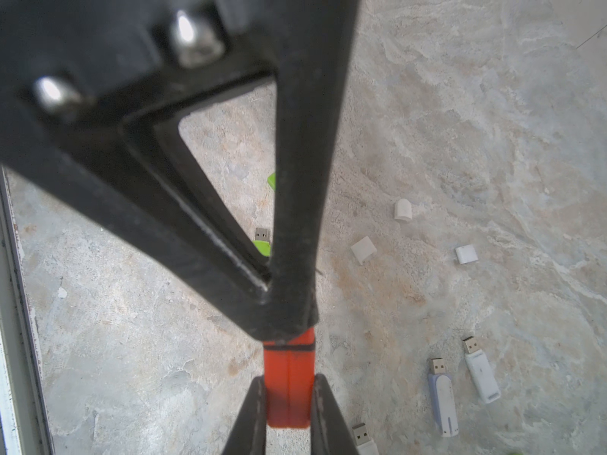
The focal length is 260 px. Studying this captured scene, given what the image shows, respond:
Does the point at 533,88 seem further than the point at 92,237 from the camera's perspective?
Yes

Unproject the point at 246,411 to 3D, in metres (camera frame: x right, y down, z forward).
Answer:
(-0.017, 0.050, 0.071)

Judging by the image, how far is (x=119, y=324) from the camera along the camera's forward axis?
196mm

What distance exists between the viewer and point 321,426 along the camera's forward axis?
0.067 metres

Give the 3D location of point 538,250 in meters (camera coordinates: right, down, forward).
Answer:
(0.263, 0.025, 0.304)

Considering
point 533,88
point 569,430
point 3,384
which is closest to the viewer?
point 3,384

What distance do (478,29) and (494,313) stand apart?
356 mm

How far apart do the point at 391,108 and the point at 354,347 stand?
9.99 inches

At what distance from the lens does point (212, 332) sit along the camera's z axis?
20.9 cm

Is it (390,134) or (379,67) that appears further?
(379,67)

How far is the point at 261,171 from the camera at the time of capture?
0.258 m

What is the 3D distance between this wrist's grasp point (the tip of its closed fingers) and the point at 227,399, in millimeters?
142

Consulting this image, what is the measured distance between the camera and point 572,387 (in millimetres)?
269

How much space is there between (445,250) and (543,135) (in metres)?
0.216

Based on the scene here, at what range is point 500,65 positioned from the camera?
370 millimetres

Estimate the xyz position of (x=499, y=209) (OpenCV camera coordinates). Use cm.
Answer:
(22.3, -1.8, 30.8)

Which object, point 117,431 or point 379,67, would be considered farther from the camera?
point 379,67

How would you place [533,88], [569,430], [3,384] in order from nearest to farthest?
[3,384]
[569,430]
[533,88]

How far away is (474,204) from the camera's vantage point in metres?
0.303

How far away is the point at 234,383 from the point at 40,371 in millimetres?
147

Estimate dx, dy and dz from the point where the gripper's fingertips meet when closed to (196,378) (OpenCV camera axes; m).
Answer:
(-0.082, 0.060, 0.105)

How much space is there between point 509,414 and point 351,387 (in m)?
0.159

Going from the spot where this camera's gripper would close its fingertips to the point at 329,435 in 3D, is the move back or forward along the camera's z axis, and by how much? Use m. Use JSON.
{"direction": "back", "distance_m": 0.029}

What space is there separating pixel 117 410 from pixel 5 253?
0.151 m

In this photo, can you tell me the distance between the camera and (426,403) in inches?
9.17

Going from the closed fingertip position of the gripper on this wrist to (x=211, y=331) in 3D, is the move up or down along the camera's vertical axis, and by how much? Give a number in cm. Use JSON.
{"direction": "down", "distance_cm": 2.8}

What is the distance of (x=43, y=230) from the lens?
20.1 cm
